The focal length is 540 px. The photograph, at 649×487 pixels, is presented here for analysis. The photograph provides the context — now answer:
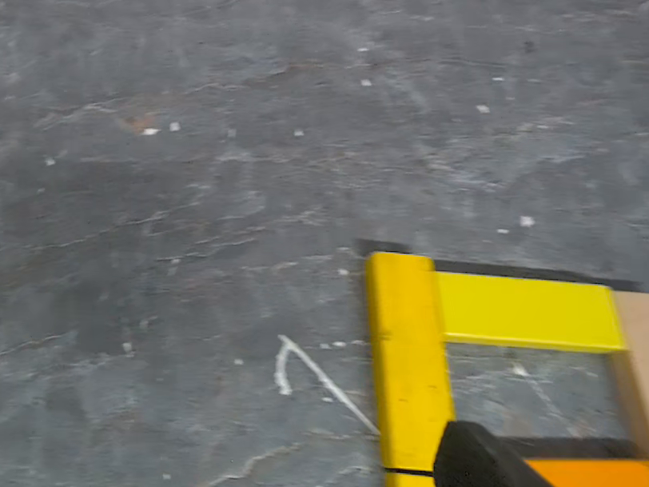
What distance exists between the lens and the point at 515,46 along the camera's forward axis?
1.259 feet

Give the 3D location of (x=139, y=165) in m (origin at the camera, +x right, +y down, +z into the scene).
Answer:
(-0.101, -0.040, 0.278)

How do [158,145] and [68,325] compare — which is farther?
[158,145]

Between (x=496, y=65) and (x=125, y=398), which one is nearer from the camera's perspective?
(x=125, y=398)

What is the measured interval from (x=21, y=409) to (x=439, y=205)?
0.775ft

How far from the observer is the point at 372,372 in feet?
0.917

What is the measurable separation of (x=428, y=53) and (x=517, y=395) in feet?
0.627

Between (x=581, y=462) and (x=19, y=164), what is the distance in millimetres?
294

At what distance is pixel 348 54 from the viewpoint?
0.344m

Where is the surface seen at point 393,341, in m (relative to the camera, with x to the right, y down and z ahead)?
(0.027, 0.040, 0.272)

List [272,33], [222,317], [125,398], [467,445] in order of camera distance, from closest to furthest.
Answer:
[467,445]
[125,398]
[222,317]
[272,33]

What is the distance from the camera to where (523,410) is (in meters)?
0.297

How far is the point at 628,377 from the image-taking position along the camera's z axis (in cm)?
31.0

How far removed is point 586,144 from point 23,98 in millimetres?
335

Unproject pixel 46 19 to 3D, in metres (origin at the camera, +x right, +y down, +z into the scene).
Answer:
(-0.170, -0.129, 0.289)

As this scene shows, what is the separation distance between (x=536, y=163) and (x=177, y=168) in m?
0.209

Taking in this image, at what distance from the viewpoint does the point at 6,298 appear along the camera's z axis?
9.31 inches

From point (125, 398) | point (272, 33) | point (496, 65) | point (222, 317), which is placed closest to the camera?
point (125, 398)

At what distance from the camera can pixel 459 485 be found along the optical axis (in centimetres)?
10.3

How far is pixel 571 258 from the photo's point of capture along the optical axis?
336mm

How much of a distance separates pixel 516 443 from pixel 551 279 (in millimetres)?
84

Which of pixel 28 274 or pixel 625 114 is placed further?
pixel 625 114

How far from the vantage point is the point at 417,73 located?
0.354 m
